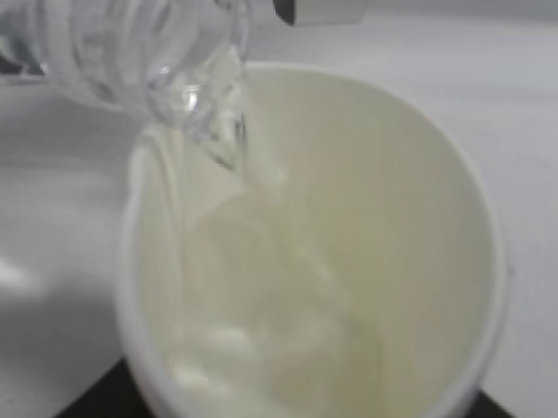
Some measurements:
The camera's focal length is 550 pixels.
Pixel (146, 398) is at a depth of 89 millimeters.
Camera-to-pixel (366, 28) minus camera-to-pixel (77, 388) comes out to 181 millimeters.
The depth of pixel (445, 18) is 356 millimeters.
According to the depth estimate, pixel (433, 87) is 296 millimeters from the camera.
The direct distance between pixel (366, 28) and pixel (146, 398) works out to 305 millimeters.
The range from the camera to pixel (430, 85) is 298 millimeters.
